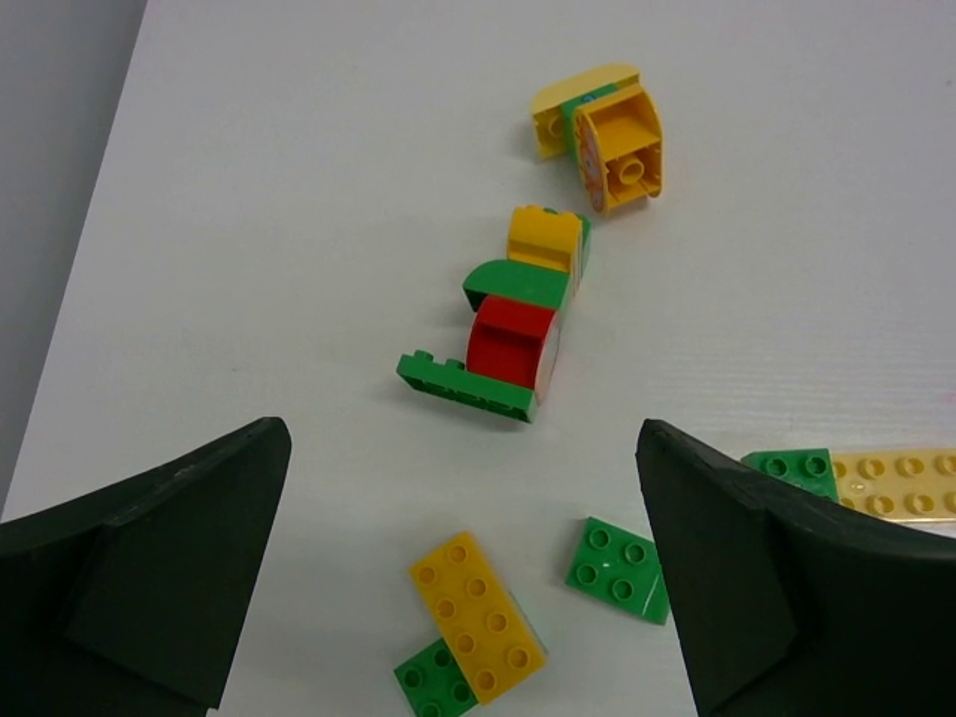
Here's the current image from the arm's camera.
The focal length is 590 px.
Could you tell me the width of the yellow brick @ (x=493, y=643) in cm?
Approximately 3.3 cm

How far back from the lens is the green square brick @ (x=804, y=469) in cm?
Approximately 24.4 cm

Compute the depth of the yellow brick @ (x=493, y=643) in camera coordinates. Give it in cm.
Approximately 24.2 cm

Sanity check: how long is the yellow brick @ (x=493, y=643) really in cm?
Approximately 6.3 cm

